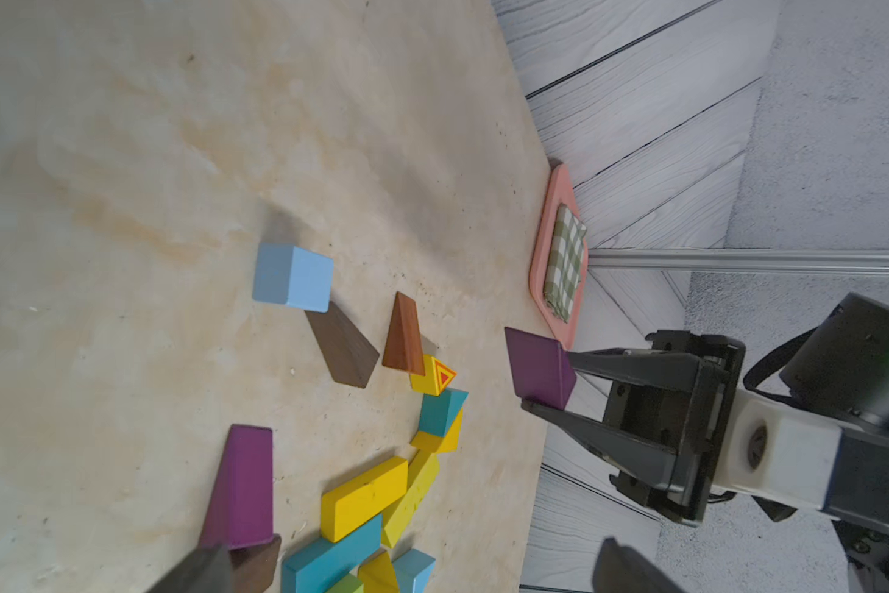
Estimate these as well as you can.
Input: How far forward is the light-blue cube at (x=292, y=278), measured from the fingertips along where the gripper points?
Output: ~0.142 m
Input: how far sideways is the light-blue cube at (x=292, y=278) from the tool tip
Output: 0.058 m left
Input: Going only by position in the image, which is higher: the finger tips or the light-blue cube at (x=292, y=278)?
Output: the light-blue cube at (x=292, y=278)
